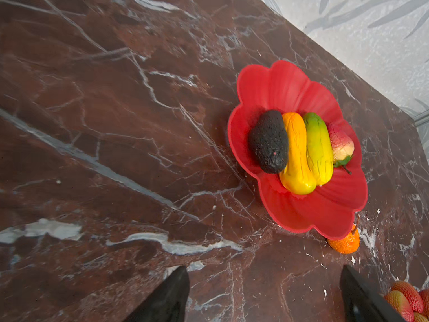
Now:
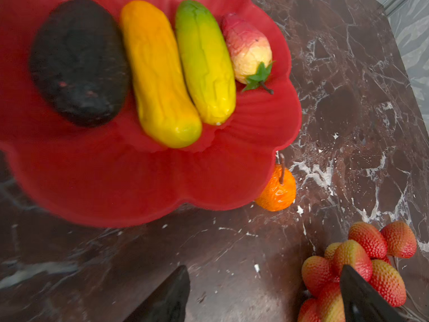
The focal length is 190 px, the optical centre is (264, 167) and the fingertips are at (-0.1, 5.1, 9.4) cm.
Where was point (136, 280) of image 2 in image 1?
[264, 269]
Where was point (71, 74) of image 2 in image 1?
[278, 149]
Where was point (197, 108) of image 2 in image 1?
[314, 174]
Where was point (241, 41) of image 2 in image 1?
[339, 141]
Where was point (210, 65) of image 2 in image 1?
[324, 152]
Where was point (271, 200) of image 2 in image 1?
[345, 244]
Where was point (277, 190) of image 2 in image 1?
[350, 238]
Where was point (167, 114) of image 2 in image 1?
[304, 175]
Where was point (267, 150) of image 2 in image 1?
[347, 209]
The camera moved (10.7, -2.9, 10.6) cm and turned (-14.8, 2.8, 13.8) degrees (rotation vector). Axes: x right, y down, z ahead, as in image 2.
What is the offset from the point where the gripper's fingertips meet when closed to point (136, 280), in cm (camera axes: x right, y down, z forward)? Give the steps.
Same point in image 1: (264, 269)
Lens distortion: small
With the camera's turn undone = (264, 269) rotated by (14.8, -2.8, -13.8) degrees = (272, 211)
Disparity in x = 272 - 136 = 136 px
Pixels from centre = 272 - 264 = 8 px
Depth = (focal length · move right - pixels from centre · move ahead) / disparity = (190 · 10.7 - 8 · 10.6) / 136 = (2033 - 84.8) / 136 = 1948.2 / 136 = 14.3 cm
Right of the camera ≈ -9.7 cm
Down from the camera ≈ 7.9 cm
Offset = (right, down, depth) - fingertips = (-9.7, 7.9, 14.3) - (-0.1, 5.1, 9.4) = (-9.6, 2.8, 4.9) cm
Between the fingers? no
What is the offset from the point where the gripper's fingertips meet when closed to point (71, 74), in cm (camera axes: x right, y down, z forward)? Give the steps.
Same point in image 1: (278, 149)
Lens distortion: small
With the camera's turn undone = (278, 149) rotated by (14.8, -2.8, -13.8) degrees = (258, 96)
Disparity in x = 258 - 71 = 187 px
Pixels from centre = 258 - 264 = -6 px
Depth = (focal length · move right - pixels from centre · move ahead) / disparity = (190 · 10.7 - (-6) · 10.6) / 187 = (2033 - (-63.6)) / 187 = 2096.6 / 187 = 11.2 cm
Right of the camera ≈ -11.4 cm
Down from the camera ≈ -5.2 cm
Offset = (right, down, depth) - fingertips = (-11.4, -5.2, 11.2) - (-0.1, 5.1, 9.4) = (-11.3, -10.3, 1.8) cm
Between the fingers? no
